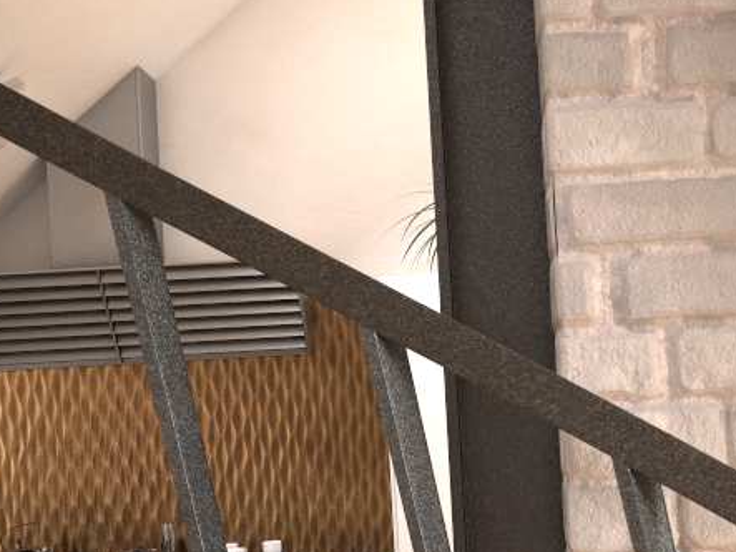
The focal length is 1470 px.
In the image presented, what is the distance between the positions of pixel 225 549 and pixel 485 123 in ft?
1.69

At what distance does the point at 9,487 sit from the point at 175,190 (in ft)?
16.7

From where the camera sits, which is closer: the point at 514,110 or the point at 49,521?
the point at 514,110

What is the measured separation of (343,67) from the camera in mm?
6202

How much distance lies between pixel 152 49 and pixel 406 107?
104 cm

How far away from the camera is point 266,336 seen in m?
6.02

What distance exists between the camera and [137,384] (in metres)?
6.17

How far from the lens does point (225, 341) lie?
6.08m

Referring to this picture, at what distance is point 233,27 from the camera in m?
6.25

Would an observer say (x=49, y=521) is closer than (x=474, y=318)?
No

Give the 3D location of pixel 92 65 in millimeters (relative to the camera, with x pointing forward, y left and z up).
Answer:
(5613, 1003, 768)

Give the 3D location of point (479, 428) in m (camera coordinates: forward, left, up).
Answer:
(1.51, -0.11, -0.16)

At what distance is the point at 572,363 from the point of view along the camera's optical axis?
135 cm

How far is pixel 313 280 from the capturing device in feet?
4.33

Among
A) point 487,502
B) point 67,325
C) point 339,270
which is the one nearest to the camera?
point 339,270

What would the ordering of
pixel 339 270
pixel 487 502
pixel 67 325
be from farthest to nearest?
pixel 67 325, pixel 487 502, pixel 339 270

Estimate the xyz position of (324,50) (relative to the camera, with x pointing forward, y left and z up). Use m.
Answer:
(6.21, 0.17, 0.93)

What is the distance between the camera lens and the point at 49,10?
4958 millimetres

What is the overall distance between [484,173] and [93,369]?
4.84 metres

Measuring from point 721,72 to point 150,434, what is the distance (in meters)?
5.01

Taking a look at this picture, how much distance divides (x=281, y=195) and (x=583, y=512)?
4902 millimetres

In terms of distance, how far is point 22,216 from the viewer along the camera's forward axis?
626 centimetres

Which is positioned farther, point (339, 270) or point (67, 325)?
point (67, 325)
